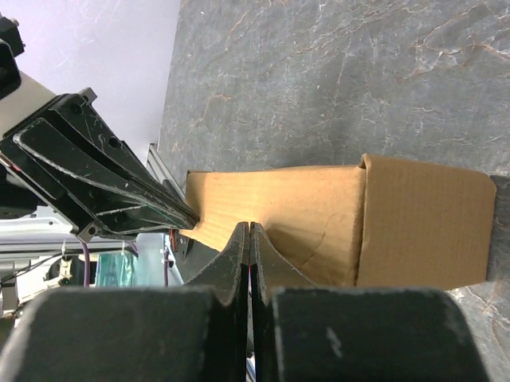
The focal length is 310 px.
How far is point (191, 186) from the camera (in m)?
0.244
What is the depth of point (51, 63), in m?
0.634
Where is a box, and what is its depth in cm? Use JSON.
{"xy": [383, 222], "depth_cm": 10.5}
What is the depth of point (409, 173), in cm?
11.1
